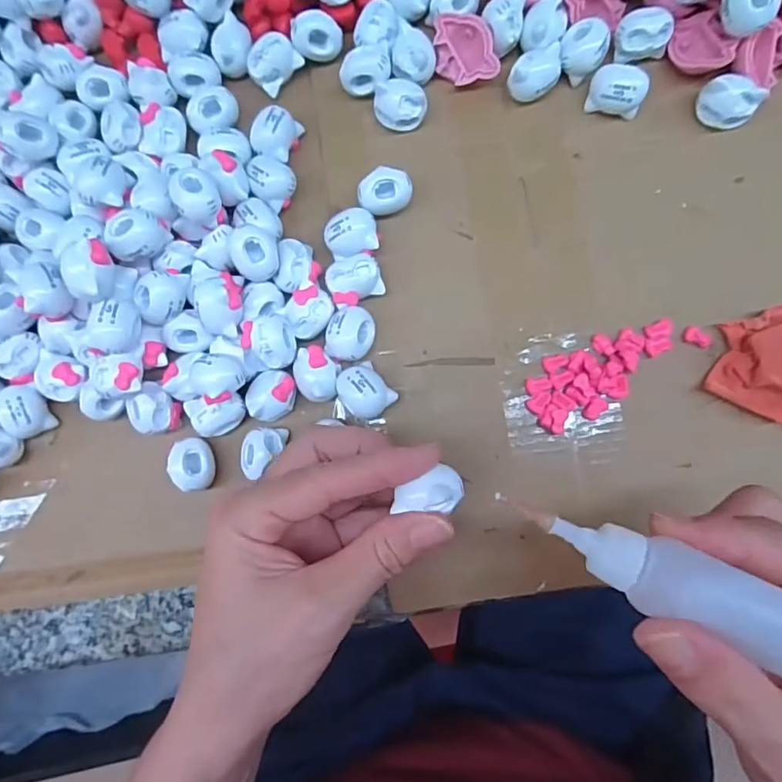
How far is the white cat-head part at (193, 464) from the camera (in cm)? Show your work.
Opposite edges: (190, 437), (190, 491)
Physical size ≈ 2.6 cm
Apparent size = 491 - 437 = 54 px
Focal length ≈ 530 px
Depth = focal length × physical size / apparent size = 530 × 2.6 / 54 = 25.5 cm
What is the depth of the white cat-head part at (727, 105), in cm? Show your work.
Opposite edges: (697, 96), (768, 96)
Physical size ≈ 3.4 cm
Apparent size = 768 - 697 = 71 px
Depth = focal length × physical size / apparent size = 530 × 3.4 / 71 = 25.4 cm
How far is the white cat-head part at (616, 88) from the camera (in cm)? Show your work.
Opposite edges: (589, 85), (647, 95)
Physical size ≈ 2.9 cm
Apparent size = √((647 - 589)² + (95 - 85)²) = 59 px
Depth = focal length × physical size / apparent size = 530 × 2.9 / 59 = 26.1 cm
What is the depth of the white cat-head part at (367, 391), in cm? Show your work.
Opposite edges: (342, 370), (382, 413)
Physical size ≈ 2.8 cm
Apparent size = √((382 - 342)² + (413 - 370)²) = 59 px
Depth = focal length × physical size / apparent size = 530 × 2.8 / 59 = 25.2 cm
